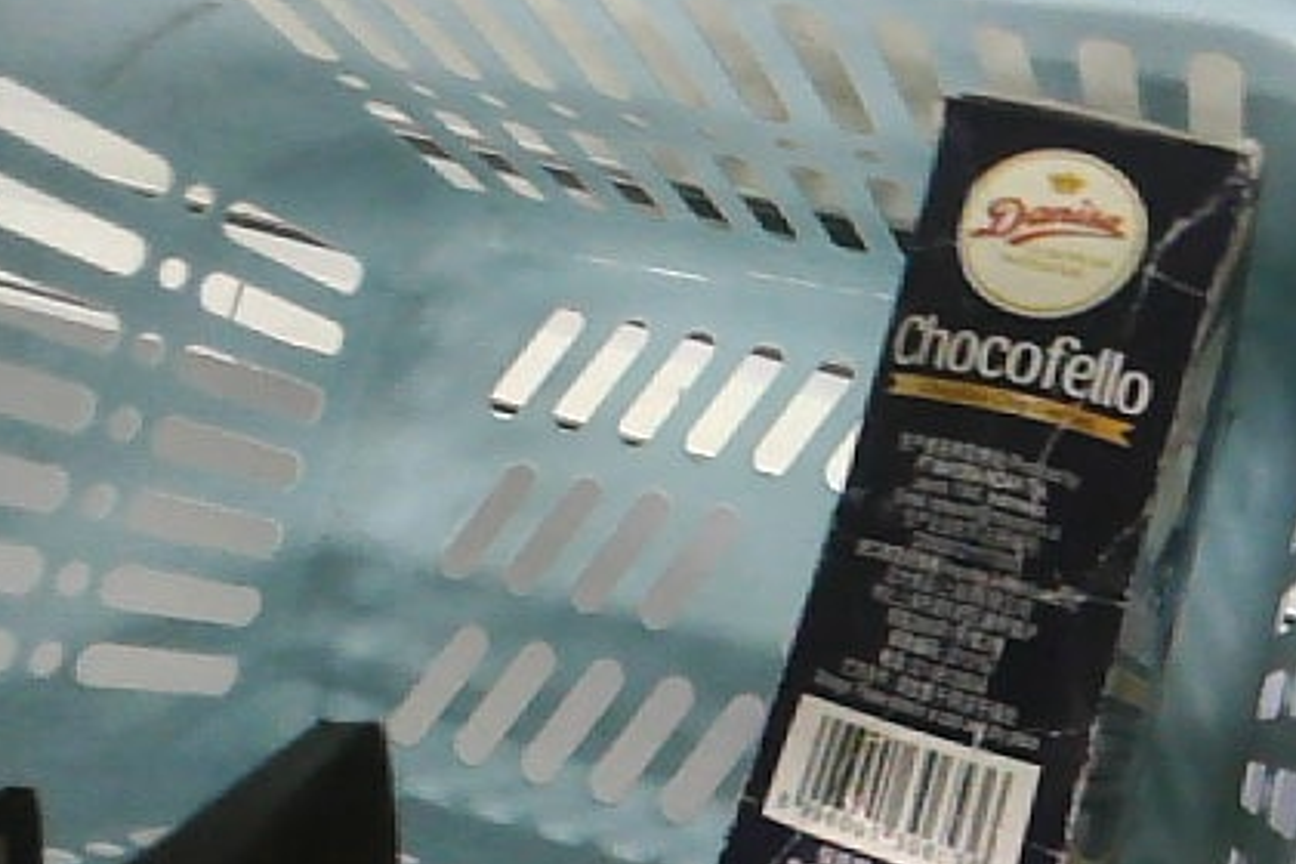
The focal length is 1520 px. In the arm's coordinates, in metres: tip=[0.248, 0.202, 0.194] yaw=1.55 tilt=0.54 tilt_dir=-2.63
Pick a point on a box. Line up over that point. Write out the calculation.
Box: at (1004, 584)
Going straight down, the gripper lands at: (992, 753)
Offset right in the picture ≈ 0.002 m
Offset up in the picture ≈ 0.019 m
Picture right, in the arm's axes = (cos(yaw), sin(yaw)) = (cos(1.55), sin(1.55)) = (0.021, 1.000)
Picture up, in the arm's axes = (-sin(yaw), cos(yaw)) = (-1.000, 0.021)
Move = offset right * picture right + offset up * picture up = 0.002 * (0.021, 1.000) + 0.019 * (-1.000, 0.021) = (-0.019, 0.002) m
New position = tip + move = (0.248, 0.202) + (-0.019, 0.002) = (0.229, 0.204) m
Length of the move = sqrt((-0.019)^2 + 0.002^2) = 0.019 m
Already lined up (within 0.02 m)? 0.019 < 0.02, so yes
